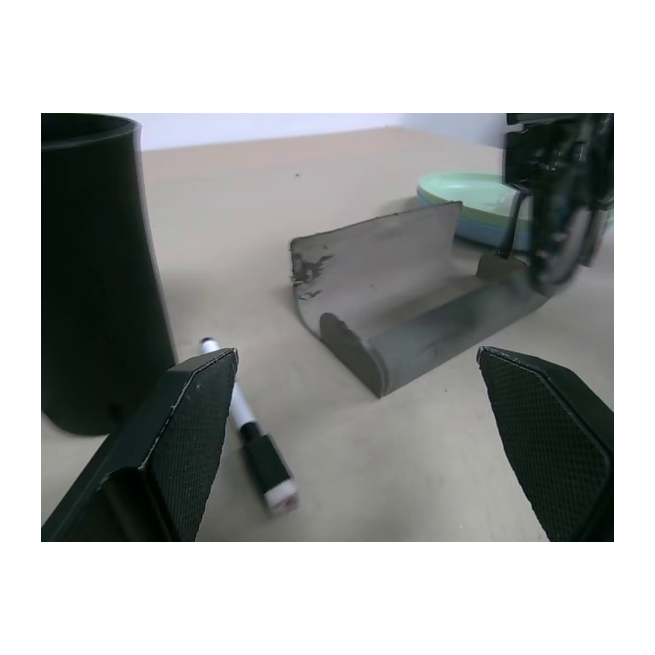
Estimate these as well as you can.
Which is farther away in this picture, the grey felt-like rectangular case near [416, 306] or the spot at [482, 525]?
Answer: the grey felt-like rectangular case near [416, 306]
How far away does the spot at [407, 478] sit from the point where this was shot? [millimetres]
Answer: around 152 mm
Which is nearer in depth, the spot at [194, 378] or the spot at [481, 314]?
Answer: the spot at [194, 378]
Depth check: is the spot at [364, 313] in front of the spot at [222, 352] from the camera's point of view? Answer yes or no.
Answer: no
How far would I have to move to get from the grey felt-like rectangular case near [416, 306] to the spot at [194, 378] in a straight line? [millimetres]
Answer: around 194 mm
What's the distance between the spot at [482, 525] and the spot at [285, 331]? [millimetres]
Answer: around 150 mm
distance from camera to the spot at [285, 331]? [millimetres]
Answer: around 232 mm
